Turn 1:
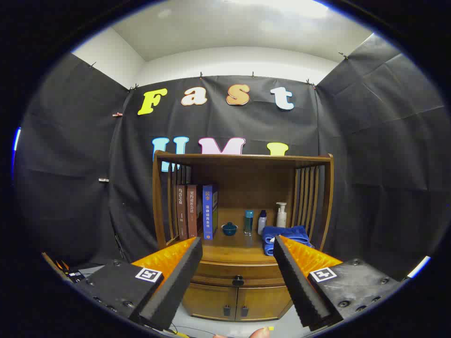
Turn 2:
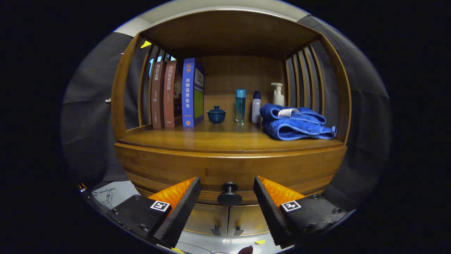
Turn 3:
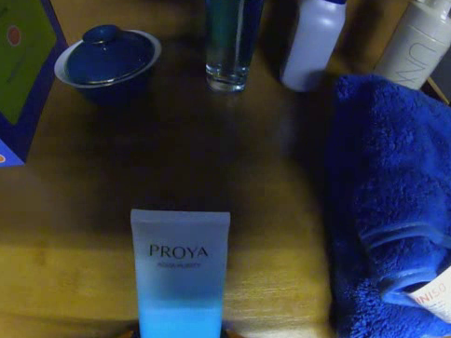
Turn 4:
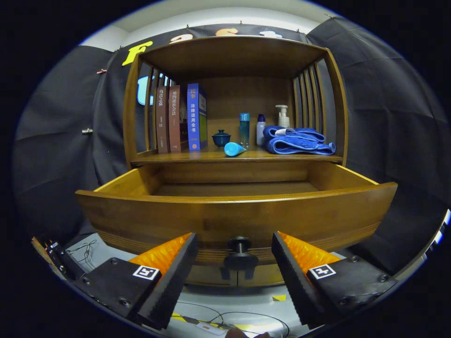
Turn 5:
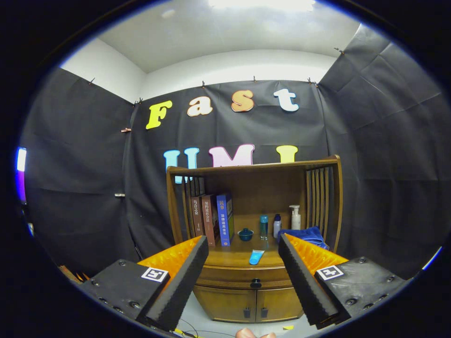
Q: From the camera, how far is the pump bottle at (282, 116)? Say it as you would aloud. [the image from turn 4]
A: five hundred nineteen millimetres
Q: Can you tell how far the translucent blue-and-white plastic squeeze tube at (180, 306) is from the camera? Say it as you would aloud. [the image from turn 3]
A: one hundred seven millimetres
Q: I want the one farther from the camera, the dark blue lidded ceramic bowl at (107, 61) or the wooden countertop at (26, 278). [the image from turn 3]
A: the dark blue lidded ceramic bowl
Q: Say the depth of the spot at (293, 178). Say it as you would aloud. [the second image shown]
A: one hundred sixty-seven millimetres
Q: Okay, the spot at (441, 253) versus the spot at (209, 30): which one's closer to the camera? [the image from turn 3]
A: the spot at (441, 253)
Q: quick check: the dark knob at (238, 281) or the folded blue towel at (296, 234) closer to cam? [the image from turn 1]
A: the dark knob
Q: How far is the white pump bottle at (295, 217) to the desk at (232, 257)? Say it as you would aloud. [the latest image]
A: three hundred forty-six millimetres
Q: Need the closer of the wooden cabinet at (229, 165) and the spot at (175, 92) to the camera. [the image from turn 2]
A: the wooden cabinet at (229, 165)
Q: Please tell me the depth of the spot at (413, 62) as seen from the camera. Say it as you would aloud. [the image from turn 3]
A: one hundred ninety-nine millimetres
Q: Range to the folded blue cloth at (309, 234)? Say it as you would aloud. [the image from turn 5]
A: four hundred sixty-one millimetres
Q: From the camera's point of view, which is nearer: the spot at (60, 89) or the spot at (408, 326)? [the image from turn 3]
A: the spot at (408, 326)
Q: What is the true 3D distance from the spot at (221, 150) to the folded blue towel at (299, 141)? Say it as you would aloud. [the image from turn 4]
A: two hundred twenty-three millimetres
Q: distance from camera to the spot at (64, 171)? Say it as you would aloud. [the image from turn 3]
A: one hundred eighty-seven millimetres
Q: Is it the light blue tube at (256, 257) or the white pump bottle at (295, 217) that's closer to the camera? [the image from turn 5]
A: the light blue tube
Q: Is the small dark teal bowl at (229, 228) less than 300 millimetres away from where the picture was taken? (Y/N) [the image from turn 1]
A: N
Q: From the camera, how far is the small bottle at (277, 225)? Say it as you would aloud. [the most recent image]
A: six hundred twenty-seven millimetres
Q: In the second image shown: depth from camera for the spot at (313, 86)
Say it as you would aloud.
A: two hundred sixty-six millimetres
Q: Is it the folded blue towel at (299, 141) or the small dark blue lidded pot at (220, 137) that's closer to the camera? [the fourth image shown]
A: the folded blue towel
